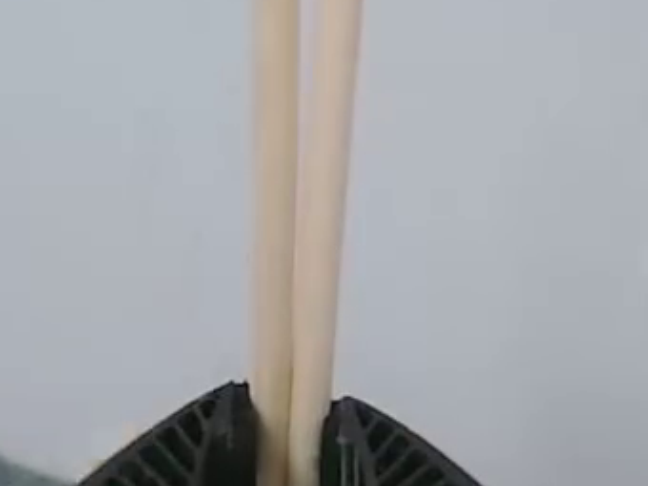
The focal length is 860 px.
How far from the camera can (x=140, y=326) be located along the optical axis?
0.36m

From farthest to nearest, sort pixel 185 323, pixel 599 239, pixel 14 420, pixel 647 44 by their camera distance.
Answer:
pixel 14 420 → pixel 185 323 → pixel 599 239 → pixel 647 44

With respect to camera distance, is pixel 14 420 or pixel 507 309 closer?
pixel 507 309

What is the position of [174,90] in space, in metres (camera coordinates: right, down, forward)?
(-0.053, -0.054, 0.309)

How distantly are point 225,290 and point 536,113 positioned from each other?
14.0 centimetres

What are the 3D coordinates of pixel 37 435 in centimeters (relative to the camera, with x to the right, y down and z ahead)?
(-13.6, 9.2, 41.4)

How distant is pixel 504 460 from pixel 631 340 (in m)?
0.07

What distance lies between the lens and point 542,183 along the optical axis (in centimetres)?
28.2

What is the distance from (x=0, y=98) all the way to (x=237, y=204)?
0.329ft

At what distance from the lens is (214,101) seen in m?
0.31

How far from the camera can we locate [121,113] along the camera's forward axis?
1.050ft

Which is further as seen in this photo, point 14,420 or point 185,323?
point 14,420

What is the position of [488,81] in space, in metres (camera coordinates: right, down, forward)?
(0.053, -0.052, 0.274)

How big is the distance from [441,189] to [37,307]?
0.19 metres

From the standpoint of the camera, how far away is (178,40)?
0.986 feet

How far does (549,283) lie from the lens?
29.7cm

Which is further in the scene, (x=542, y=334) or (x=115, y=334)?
(x=115, y=334)

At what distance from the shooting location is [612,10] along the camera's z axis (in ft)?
0.83

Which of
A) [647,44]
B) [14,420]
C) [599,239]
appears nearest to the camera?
[647,44]

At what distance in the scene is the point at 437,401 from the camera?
0.33 metres

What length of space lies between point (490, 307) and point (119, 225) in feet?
0.49

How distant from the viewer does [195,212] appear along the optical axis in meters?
0.33

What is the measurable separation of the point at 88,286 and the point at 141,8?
122mm
